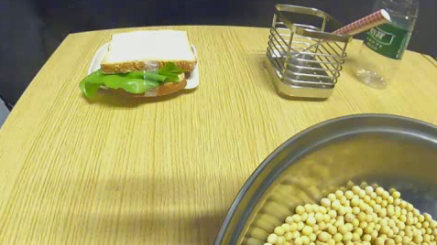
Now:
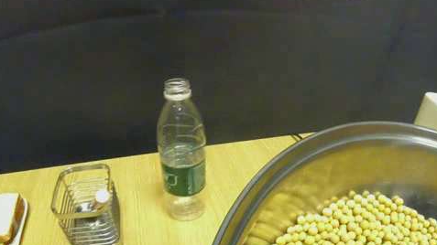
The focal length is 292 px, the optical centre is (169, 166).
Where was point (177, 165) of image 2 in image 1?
moved
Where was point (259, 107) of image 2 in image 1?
hidden
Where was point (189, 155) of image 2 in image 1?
moved
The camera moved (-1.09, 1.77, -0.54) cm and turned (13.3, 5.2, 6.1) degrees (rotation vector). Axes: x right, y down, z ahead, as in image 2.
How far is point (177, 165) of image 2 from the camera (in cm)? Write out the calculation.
Match in image 1: it moved, so can't triangulate
Depth by eye ≈ 33.8 cm
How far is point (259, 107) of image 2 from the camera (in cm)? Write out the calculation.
Match in image 1: hidden, so can't triangulate
Depth by eye ≈ 57.4 cm
